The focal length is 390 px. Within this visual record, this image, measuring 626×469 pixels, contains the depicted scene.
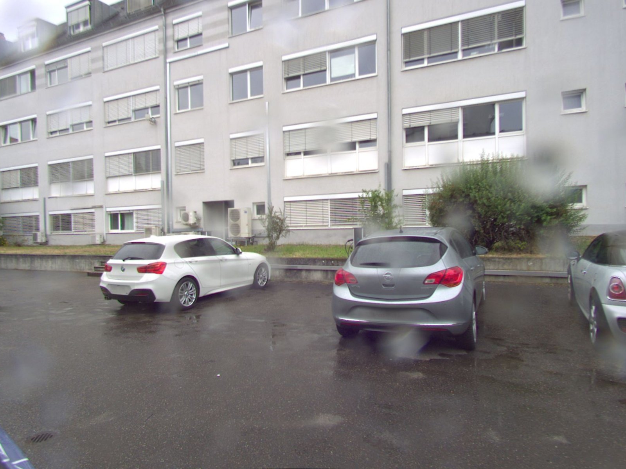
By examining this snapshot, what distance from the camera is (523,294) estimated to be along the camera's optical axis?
790 cm

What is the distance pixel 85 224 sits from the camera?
2273 cm

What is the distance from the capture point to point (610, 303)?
447 cm

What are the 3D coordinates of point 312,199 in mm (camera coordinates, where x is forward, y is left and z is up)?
(16825, 43, 1464)

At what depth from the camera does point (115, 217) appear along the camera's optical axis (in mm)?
23068

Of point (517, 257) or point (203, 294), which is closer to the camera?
point (203, 294)

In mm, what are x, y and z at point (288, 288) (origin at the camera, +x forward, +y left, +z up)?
(9873, 630, -1336)

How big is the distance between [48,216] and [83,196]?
3626 millimetres

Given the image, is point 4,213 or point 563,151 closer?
point 563,151

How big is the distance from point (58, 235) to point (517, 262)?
25.1 m

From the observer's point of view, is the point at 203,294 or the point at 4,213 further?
the point at 4,213

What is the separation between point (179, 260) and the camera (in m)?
7.36

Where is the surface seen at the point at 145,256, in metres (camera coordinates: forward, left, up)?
(7.04, 3.07, -0.39)

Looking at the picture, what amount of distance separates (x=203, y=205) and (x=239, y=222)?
9.32ft

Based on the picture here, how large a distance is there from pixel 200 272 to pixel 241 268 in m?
1.40

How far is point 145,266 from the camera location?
698 cm

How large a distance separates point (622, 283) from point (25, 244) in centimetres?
3020

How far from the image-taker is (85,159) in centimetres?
2254

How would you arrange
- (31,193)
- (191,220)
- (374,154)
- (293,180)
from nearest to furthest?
(374,154)
(293,180)
(191,220)
(31,193)

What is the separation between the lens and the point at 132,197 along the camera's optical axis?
2104cm

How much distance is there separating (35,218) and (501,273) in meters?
27.3

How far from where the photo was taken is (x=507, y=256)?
894 cm

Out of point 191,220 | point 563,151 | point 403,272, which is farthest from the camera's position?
point 191,220
